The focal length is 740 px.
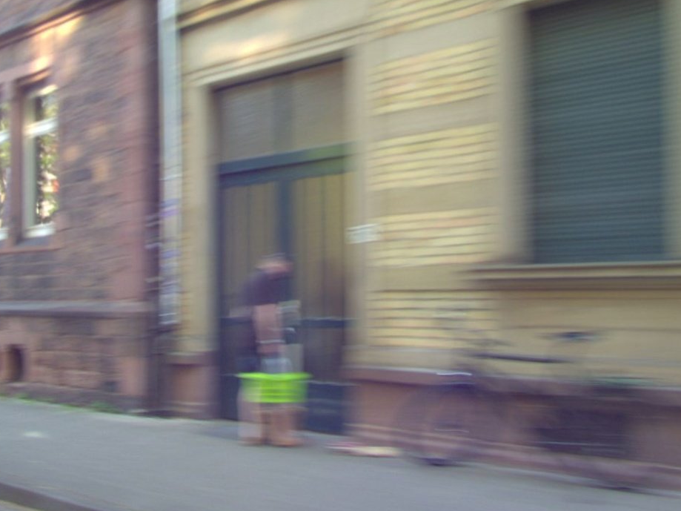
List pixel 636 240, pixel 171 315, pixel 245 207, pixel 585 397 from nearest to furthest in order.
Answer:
pixel 585 397 < pixel 636 240 < pixel 171 315 < pixel 245 207

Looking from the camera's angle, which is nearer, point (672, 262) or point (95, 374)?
point (672, 262)

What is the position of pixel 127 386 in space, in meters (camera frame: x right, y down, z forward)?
(-2.26, 1.36, 7.59)

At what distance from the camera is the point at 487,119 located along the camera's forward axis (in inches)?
239

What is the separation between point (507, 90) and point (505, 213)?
2.99 ft

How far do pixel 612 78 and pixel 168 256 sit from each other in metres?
4.39

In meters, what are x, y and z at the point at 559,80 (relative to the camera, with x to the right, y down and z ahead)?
(1.57, -1.26, 5.94)

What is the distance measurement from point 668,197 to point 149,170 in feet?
15.9

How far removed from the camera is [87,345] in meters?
7.92

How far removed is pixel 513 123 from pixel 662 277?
59.0 inches

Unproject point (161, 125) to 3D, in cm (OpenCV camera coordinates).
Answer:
(-195, -137, 789)

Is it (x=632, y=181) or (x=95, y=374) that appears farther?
(x=95, y=374)

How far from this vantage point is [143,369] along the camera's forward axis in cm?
753

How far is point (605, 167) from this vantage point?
5753 mm

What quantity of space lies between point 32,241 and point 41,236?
11cm

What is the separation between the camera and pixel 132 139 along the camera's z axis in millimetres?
7786

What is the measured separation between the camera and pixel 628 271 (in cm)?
543

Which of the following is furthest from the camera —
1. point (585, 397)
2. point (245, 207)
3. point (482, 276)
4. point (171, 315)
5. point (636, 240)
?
point (245, 207)

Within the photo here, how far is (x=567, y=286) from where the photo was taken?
5.72 meters

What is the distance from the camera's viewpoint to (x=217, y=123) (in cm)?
776

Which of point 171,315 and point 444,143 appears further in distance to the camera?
point 171,315

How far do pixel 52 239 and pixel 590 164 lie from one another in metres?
5.86

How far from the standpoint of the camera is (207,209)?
24.9ft
